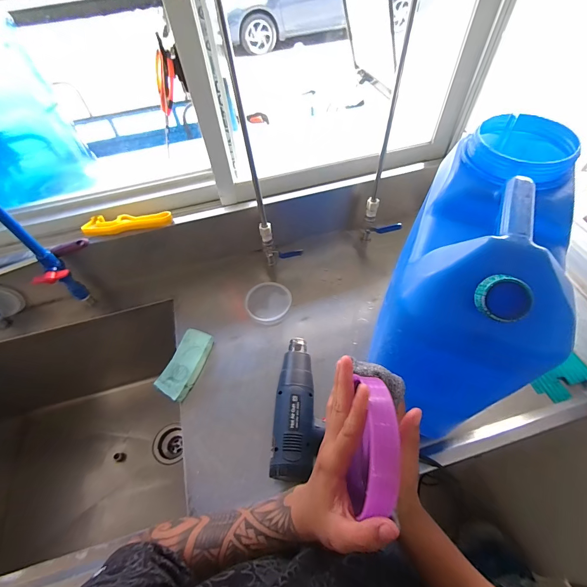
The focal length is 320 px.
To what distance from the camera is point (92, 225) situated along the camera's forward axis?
718 millimetres

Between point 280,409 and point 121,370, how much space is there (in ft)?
3.200

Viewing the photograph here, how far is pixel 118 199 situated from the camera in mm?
736

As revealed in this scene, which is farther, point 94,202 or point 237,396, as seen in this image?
point 94,202

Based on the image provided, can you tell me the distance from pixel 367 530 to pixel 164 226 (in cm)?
66.6

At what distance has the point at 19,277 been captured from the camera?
0.702 m

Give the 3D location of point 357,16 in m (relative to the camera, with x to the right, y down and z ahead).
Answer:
(0.415, -1.802, 2.060)

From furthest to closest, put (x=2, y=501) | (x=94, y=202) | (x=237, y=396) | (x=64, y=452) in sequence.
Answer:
(x=64, y=452)
(x=2, y=501)
(x=94, y=202)
(x=237, y=396)

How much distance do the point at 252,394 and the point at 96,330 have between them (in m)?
0.796

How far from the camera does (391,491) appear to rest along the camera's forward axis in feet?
0.804

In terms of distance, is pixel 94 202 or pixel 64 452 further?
pixel 64 452

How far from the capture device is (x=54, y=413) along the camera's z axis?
0.991m

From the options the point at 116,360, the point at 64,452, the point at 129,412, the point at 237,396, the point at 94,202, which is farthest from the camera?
the point at 116,360

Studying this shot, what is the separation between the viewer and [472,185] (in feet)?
1.270

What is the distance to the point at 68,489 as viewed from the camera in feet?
3.140

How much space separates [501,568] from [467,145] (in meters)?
1.057

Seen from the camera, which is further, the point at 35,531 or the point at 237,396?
the point at 35,531

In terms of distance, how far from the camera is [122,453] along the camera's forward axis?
2.983ft

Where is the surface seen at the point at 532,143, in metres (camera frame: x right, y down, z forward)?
(0.320, -0.201, 0.424)

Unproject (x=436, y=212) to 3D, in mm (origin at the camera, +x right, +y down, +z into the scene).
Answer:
(187, -106, 412)

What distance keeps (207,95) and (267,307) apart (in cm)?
43.9

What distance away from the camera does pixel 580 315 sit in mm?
583

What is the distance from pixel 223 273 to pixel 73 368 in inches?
28.60
